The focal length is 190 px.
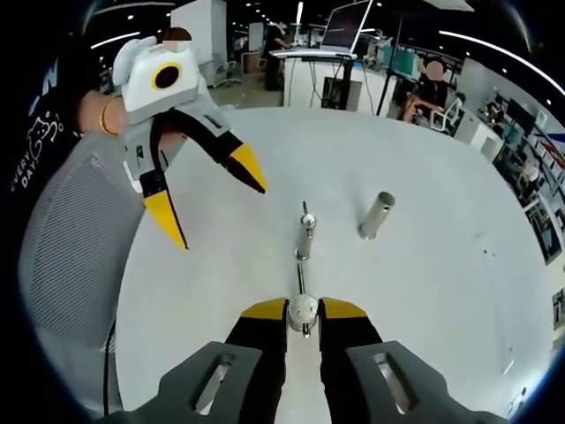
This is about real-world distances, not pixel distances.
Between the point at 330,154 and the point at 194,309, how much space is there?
1.044 ft

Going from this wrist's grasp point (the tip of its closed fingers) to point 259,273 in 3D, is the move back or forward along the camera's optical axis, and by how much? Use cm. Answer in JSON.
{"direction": "forward", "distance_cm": 6.3}

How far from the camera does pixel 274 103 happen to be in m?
2.291

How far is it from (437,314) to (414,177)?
253 millimetres

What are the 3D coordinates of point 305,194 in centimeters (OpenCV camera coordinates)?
(1.5, -2.9, 25.9)

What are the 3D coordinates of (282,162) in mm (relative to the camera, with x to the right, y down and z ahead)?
(-19, -88, 302)

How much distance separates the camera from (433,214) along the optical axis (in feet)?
0.825

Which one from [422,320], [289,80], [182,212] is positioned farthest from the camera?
[289,80]

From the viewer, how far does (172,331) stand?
0.137 meters

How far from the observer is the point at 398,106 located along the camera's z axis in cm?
166.5

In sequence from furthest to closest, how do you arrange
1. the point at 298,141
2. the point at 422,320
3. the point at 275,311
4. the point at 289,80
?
1. the point at 289,80
2. the point at 298,141
3. the point at 422,320
4. the point at 275,311

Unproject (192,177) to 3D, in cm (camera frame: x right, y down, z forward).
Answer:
(-16.9, -6.3, 27.4)

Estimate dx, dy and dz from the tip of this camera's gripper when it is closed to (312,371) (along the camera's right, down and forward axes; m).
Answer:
(0.013, 0.081, 0.003)

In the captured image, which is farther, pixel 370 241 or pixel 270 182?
pixel 270 182

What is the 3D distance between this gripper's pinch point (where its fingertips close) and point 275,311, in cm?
3.9

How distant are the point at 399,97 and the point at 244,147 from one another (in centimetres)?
239.3

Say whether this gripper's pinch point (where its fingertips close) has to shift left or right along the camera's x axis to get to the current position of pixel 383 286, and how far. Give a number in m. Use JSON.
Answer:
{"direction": "right", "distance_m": 0.096}

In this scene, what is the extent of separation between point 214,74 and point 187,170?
3677 mm

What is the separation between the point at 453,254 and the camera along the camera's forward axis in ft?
0.673

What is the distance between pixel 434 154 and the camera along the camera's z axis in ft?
1.266

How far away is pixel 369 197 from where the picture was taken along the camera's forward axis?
26.4 centimetres

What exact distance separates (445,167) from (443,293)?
0.347 metres

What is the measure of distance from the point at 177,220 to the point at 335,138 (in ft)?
1.130

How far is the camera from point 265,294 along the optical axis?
0.175 metres

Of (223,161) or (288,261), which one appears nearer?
(223,161)

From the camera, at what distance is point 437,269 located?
0.629 feet

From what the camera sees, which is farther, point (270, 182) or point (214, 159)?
point (270, 182)
